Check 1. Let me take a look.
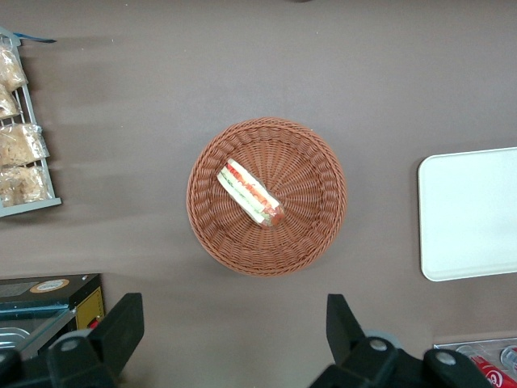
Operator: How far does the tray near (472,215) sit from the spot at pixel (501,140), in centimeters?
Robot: 16.3 cm
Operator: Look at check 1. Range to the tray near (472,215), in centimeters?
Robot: 65.1 cm
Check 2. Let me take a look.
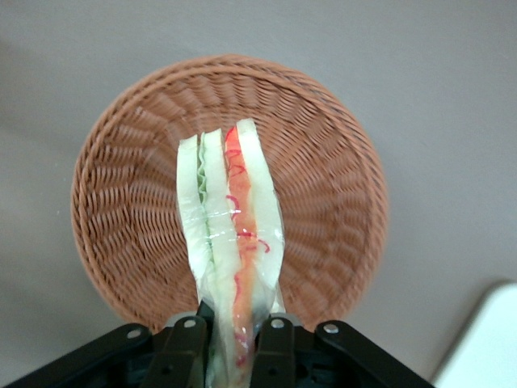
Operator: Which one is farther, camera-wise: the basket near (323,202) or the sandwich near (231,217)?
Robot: the basket
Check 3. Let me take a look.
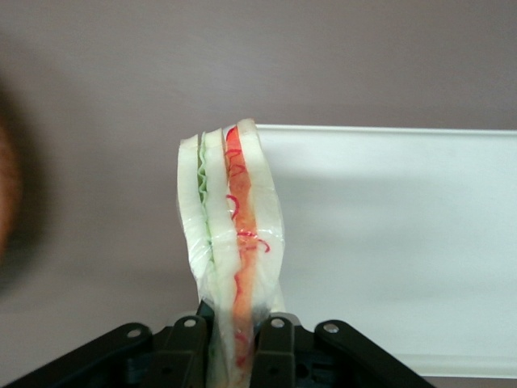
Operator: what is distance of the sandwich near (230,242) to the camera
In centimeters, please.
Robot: 14.6 cm
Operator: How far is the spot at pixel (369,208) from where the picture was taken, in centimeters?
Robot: 31.2 cm
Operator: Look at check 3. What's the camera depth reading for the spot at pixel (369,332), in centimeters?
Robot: 34.4 cm
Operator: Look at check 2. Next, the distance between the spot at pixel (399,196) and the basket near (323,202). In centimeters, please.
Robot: 8.9 cm
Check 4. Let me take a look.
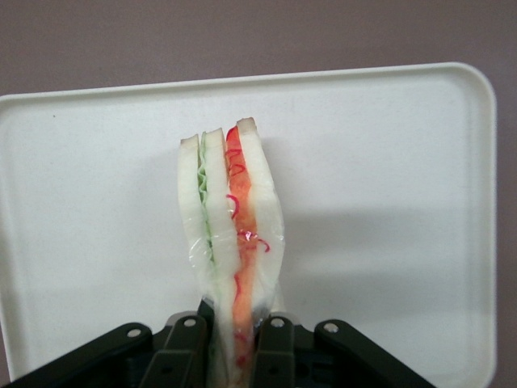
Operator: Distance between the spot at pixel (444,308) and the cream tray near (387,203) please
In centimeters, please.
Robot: 10.1 cm
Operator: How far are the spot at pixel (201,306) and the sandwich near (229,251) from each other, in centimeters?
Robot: 2.6 cm
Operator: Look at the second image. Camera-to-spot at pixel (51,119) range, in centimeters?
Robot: 32.3 cm
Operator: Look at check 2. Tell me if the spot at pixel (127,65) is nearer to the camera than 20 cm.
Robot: no
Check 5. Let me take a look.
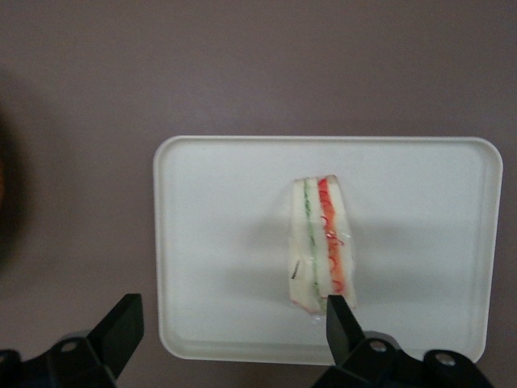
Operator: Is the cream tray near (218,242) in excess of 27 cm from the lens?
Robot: yes
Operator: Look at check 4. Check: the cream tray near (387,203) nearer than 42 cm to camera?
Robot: yes
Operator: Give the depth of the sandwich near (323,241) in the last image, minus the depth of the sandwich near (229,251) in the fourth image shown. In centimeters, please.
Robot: 18.3 cm
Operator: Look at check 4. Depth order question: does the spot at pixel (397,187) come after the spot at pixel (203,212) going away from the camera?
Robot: yes
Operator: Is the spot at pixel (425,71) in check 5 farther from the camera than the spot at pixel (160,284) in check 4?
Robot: yes
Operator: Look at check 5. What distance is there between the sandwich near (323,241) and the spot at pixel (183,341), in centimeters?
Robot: 21.6 cm
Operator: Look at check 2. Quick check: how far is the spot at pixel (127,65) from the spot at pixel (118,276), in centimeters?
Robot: 21.3 cm
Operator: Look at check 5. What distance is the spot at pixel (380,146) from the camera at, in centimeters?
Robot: 34.4 cm
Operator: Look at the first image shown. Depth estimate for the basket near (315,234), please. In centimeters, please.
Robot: 61.0 cm
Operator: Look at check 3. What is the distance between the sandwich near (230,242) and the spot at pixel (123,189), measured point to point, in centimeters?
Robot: 20.9 cm
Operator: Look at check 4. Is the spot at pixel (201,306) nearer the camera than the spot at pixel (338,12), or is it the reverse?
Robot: the spot at pixel (201,306)
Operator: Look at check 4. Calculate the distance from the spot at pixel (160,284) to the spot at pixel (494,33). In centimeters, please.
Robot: 31.7 cm
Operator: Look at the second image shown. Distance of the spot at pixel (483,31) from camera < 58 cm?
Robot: yes
